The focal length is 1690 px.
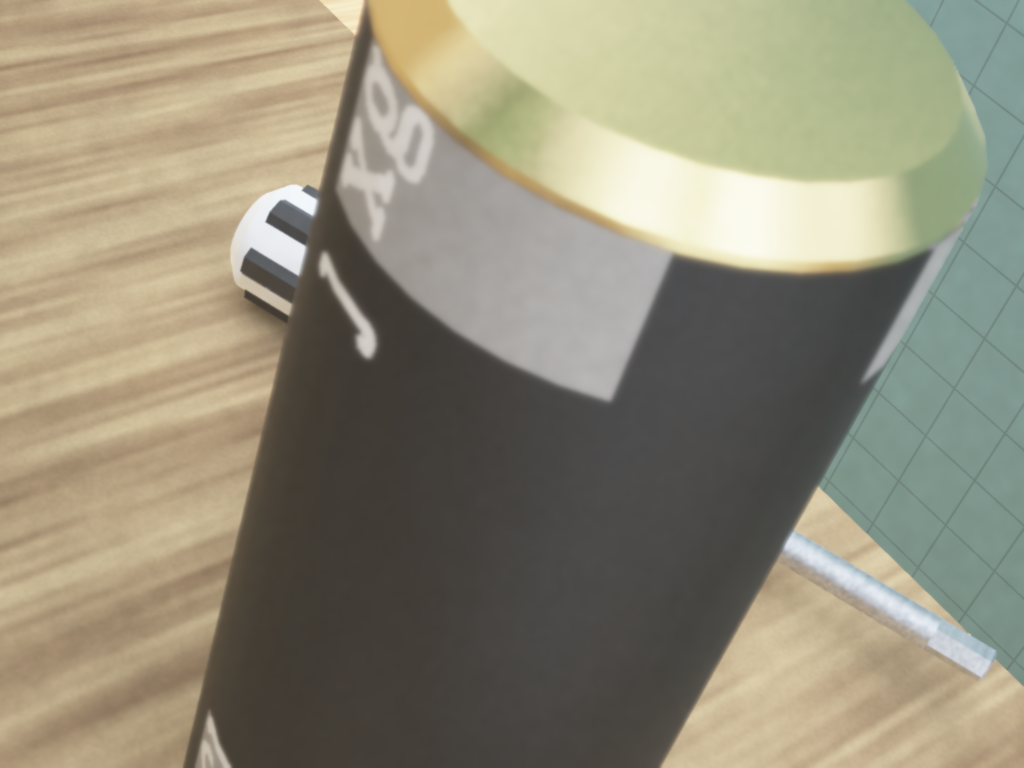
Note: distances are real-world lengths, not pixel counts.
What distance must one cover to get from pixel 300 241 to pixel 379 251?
154mm

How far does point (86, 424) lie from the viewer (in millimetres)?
270

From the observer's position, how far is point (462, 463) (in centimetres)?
13.8

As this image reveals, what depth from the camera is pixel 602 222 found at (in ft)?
0.39

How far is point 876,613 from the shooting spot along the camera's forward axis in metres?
0.27

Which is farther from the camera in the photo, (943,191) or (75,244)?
(75,244)

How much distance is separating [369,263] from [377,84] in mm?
15

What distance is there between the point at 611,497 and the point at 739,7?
0.136ft

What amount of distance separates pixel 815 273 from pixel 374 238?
3.5cm

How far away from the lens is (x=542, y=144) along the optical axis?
121 mm

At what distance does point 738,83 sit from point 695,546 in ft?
0.13

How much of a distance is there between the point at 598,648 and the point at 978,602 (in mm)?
550

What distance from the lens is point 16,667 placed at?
9.19 inches

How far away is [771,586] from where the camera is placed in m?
0.28

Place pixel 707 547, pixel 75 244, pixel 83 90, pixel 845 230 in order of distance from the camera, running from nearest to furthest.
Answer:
1. pixel 845 230
2. pixel 707 547
3. pixel 75 244
4. pixel 83 90

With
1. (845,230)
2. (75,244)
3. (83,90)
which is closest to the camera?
(845,230)

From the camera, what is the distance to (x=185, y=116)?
0.34m

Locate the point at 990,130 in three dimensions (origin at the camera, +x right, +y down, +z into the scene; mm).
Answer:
(171, -90, 604)

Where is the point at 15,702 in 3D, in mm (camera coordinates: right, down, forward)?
(-67, 43, 229)

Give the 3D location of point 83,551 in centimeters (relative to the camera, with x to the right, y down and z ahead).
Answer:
(-6.4, 2.5, 25.1)

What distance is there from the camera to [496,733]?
0.16m

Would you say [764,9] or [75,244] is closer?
[764,9]
